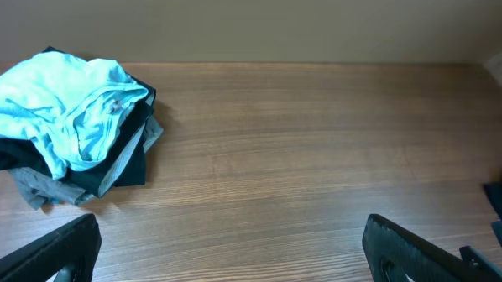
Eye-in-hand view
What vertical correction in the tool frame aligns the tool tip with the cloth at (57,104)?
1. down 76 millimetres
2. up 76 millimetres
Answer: 1
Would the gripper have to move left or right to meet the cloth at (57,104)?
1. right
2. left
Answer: 2
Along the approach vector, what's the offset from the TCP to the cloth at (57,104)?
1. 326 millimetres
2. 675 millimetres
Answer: 1
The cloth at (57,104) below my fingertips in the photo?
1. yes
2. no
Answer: 2
